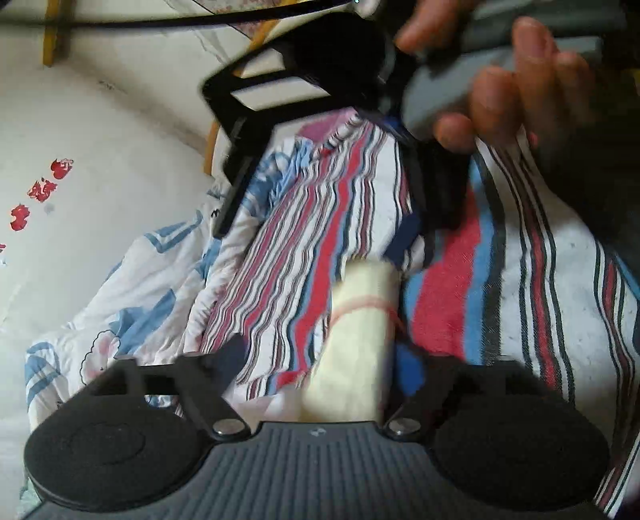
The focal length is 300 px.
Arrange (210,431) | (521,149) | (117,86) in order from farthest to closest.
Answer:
(117,86) → (521,149) → (210,431)

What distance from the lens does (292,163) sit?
77.5 centimetres

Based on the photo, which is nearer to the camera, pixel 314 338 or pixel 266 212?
pixel 314 338

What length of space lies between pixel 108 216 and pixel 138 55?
0.876 m

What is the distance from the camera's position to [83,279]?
1.041m

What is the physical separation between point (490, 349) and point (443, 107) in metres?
0.105

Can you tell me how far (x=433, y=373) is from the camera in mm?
82

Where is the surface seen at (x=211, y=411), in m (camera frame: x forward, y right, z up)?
(0.065, -0.026, -0.036)

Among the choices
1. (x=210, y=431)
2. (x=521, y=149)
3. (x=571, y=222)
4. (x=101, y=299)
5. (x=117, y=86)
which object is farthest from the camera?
(x=117, y=86)

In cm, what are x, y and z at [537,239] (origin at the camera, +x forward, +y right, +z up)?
(13.2, 12.2, 1.5)

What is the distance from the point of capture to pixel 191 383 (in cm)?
7.7

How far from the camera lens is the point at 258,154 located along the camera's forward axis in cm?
12.9

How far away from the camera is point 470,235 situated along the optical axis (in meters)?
0.175

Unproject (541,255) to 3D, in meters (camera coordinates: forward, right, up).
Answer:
(0.125, 0.118, 0.006)

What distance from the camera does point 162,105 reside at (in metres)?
1.359

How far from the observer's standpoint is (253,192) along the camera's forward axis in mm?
761

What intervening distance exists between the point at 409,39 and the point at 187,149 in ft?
5.619

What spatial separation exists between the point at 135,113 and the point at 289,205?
1449mm

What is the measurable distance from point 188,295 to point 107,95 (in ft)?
5.085

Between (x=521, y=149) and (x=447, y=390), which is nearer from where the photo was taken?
(x=447, y=390)

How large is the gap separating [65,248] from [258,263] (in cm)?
111.8

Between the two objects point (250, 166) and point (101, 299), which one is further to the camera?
point (101, 299)

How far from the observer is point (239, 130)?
11.9 centimetres
